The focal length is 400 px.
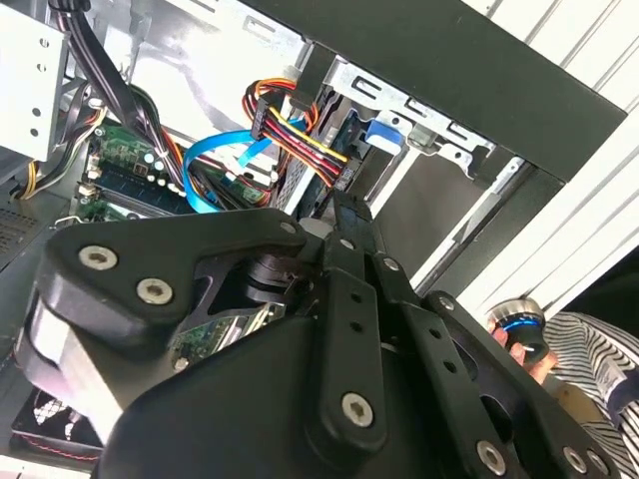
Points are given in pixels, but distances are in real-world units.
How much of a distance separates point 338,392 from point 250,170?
0.310 m

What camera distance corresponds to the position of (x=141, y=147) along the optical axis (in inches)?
13.01

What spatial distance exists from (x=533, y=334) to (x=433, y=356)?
1.394 feet

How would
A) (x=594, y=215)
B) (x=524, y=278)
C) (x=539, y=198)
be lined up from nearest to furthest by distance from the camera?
(x=539, y=198) → (x=594, y=215) → (x=524, y=278)

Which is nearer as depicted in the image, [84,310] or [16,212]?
[84,310]

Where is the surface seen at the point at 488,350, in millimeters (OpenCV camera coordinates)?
(44, 29, 102)

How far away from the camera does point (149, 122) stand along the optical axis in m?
0.259

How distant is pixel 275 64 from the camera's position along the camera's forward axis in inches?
12.24

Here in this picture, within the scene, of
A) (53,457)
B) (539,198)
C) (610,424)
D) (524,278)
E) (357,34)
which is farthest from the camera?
(610,424)

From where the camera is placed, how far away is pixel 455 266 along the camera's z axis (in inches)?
8.19

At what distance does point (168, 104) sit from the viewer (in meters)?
0.327

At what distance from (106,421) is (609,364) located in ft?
2.582

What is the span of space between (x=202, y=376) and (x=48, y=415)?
0.373m

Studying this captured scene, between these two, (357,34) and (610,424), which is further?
(610,424)

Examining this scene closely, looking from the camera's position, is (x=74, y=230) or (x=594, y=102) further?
(x=594, y=102)

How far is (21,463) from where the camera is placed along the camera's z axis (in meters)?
0.319

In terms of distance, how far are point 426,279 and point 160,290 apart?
17.2 centimetres

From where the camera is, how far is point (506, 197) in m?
0.187

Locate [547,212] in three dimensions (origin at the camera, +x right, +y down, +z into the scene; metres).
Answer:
(0.233, -0.026, 0.398)

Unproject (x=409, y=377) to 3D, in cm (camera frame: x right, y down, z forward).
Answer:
(2.0, 3.0, 8.5)

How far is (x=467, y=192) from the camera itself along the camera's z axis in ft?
0.752

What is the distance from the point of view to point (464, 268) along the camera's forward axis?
8.20 inches

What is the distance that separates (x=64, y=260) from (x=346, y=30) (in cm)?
12.3
